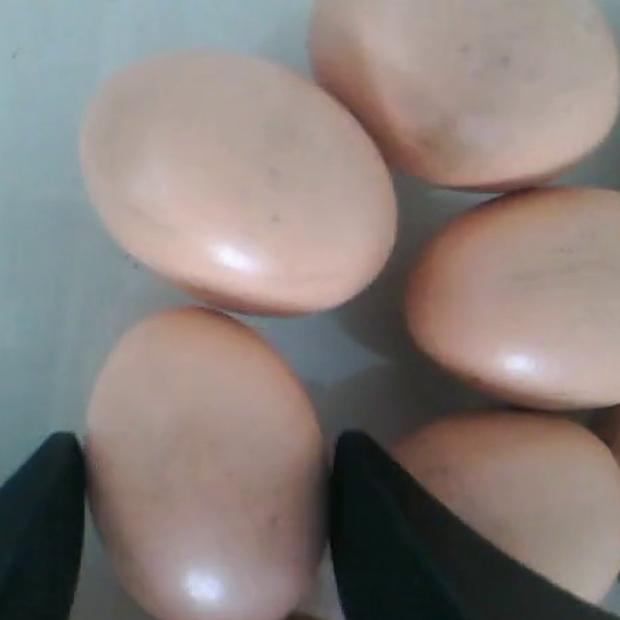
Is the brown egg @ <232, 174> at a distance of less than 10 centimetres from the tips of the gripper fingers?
Yes
